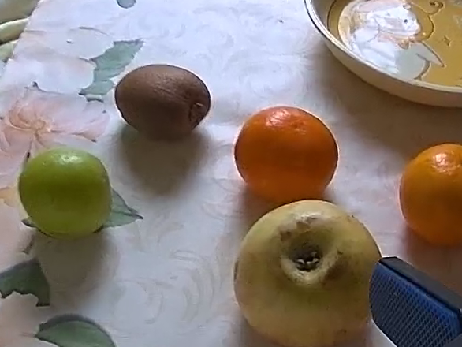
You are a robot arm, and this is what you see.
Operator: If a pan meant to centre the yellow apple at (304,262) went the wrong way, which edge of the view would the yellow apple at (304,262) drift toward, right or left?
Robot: right
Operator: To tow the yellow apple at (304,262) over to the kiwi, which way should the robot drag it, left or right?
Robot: left
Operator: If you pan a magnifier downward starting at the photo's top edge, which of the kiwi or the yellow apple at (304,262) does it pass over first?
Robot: the kiwi
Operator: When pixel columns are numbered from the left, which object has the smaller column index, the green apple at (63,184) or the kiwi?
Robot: the green apple
